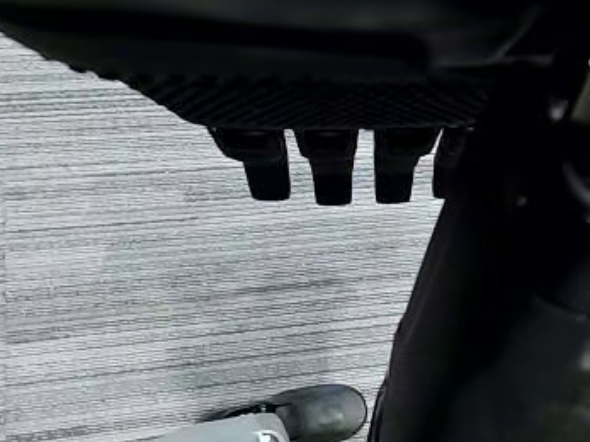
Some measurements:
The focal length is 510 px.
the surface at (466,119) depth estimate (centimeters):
7.4
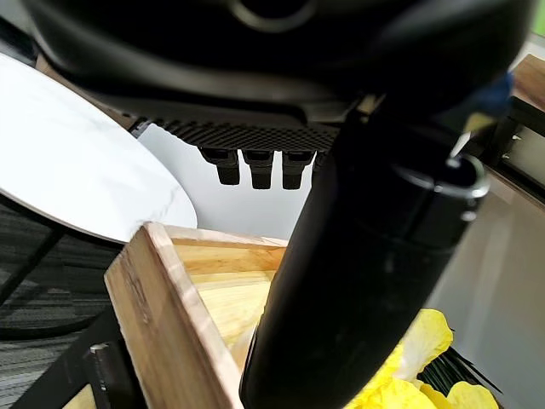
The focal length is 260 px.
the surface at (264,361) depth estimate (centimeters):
6.6
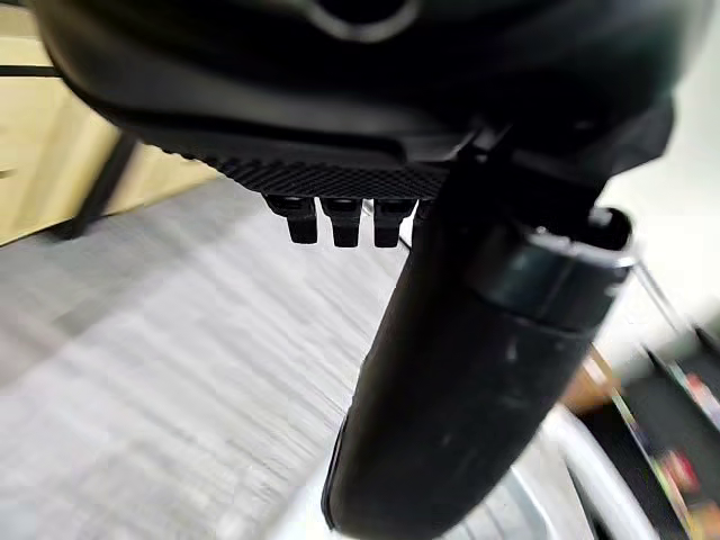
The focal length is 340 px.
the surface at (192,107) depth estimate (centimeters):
5.0
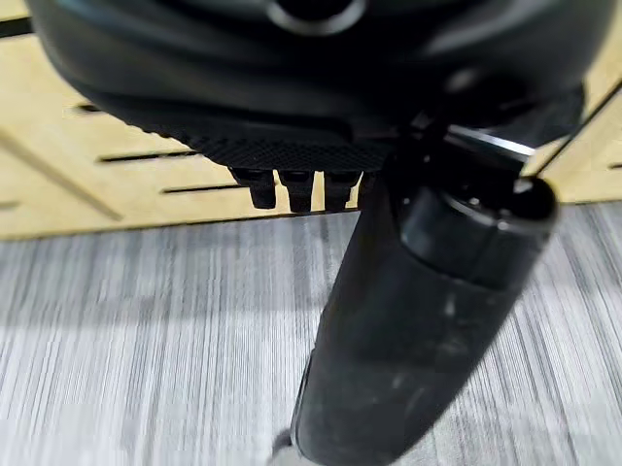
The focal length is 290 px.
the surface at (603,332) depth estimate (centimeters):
58.6
